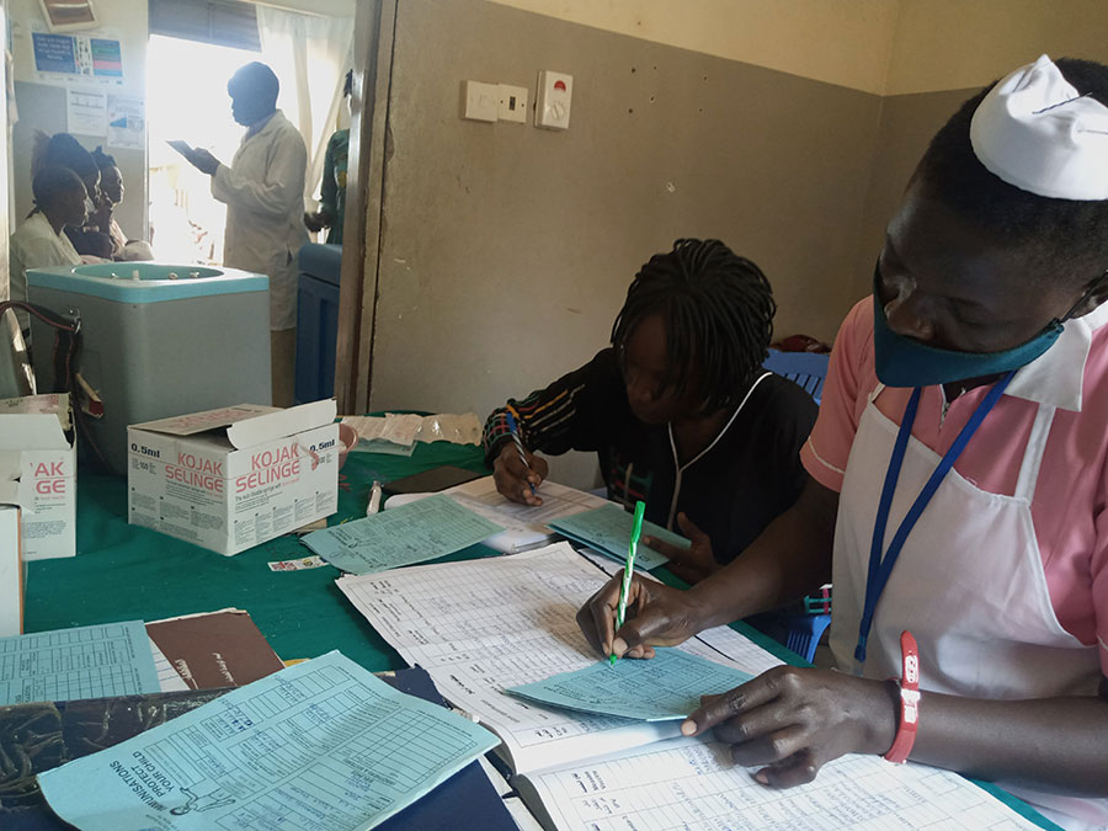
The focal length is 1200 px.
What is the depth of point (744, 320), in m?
1.367
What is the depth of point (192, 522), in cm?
113.7
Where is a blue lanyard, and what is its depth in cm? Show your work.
Position in the image: (919, 505)
Endpoints: (855, 660), (1010, 372)
Size in pixels = √((1010 - 855)² + (660 - 372)²) = 327 px
Physical size ≈ 27.7 cm
Distance from the camera = focal length × physical size / size in pixels = 1200 × 27.7 / 327 = 101.7 cm
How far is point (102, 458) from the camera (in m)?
1.296
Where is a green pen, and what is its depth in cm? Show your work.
Position in the image: (628, 570)
Endpoints: (610, 665), (642, 501)
Size in pixels = √((642 - 610)² + (665 - 501)²) = 167 px
Physical size ≈ 13.5 cm
Distance from the camera = focal length × physical size / size in pixels = 1200 × 13.5 / 167 = 97.0 cm
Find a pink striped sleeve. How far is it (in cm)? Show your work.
Position in the image: (842, 398)
Endpoints: (822, 484), (867, 297)
Size in pixels = √((867 - 822)² + (484 - 297)²) = 192 px
Physical size ≈ 18.1 cm
Distance from the camera = focal length × physical size / size in pixels = 1200 × 18.1 / 192 = 113.1 cm
